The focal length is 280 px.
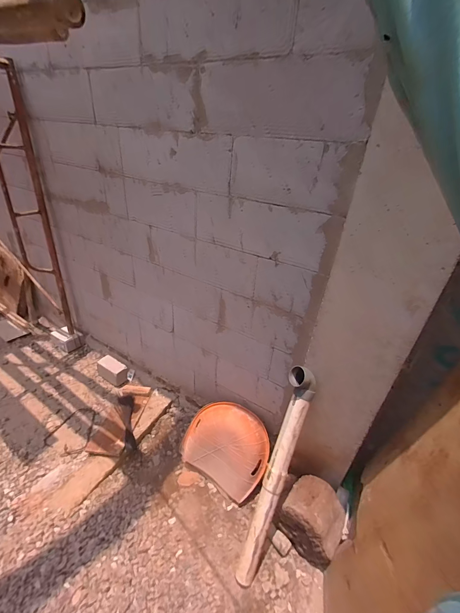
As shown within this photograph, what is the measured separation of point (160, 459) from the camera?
5.195ft

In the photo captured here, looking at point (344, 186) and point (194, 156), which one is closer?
point (344, 186)

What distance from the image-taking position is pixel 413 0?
0.164m

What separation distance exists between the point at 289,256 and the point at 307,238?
0.095 metres

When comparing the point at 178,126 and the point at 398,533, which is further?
the point at 178,126

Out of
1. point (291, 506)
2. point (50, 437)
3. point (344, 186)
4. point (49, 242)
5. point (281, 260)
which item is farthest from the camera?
point (49, 242)

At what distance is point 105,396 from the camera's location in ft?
6.210

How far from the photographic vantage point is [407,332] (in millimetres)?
822

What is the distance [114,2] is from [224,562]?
7.038 ft

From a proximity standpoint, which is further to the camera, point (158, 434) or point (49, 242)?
point (49, 242)

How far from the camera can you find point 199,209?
1.141m

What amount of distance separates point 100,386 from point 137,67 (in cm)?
181.3

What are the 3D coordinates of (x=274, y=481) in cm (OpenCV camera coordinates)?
(17.1, 67.8, 107.6)

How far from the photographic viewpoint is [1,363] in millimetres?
2078

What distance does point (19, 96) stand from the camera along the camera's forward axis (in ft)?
4.723

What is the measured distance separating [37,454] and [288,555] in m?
1.407

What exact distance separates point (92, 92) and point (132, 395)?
165.4 centimetres

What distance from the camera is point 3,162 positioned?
67.07 inches

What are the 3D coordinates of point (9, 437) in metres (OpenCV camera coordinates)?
(-1.289, 0.766, 1.623)

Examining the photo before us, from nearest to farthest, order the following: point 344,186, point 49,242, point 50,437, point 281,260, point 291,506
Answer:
point 344,186
point 281,260
point 291,506
point 50,437
point 49,242

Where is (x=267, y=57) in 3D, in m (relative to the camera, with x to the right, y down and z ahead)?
(0.105, -0.699, 0.779)

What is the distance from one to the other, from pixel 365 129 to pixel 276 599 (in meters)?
1.612

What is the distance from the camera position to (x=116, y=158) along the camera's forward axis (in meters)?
1.285
